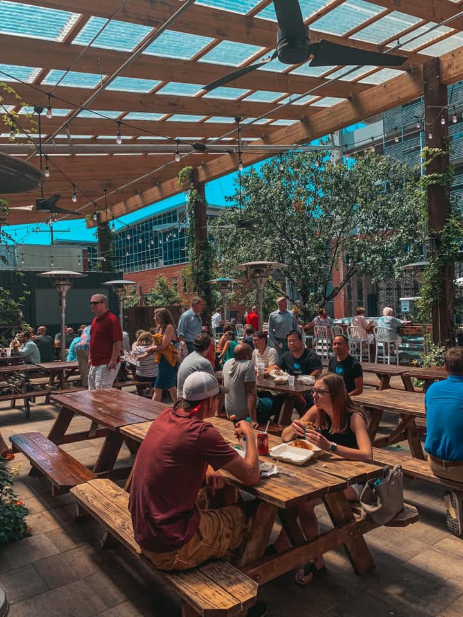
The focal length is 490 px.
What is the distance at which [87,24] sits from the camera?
6.14 m

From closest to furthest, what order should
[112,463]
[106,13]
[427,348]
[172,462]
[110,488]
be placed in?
[172,462] < [110,488] < [112,463] < [106,13] < [427,348]

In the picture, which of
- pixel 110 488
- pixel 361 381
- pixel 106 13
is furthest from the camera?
pixel 106 13

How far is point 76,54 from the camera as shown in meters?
6.73

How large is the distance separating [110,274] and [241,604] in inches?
771

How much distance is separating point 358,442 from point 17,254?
18.7 m

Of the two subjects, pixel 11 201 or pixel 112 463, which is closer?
pixel 112 463

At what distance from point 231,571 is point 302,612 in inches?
22.5

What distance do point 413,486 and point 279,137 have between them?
29.0 ft

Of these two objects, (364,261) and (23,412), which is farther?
(364,261)

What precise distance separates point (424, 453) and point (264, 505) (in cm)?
283

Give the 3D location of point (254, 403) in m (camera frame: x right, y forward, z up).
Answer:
(0.22, 4.75, -0.91)

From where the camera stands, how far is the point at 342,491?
2543 mm

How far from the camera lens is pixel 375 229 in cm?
1605

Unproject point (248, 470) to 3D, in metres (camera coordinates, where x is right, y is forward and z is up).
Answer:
(0.08, 2.23, -0.73)

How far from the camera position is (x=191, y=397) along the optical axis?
2250 mm

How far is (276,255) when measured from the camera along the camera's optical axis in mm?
15977

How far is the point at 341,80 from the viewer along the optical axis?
8.56m

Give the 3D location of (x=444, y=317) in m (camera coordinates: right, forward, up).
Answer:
(3.49, 8.06, -0.15)

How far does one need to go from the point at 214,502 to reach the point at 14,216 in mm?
17707

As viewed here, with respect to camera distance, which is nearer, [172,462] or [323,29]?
[172,462]

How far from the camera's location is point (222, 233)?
17.1 m

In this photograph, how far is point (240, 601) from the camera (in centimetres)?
180
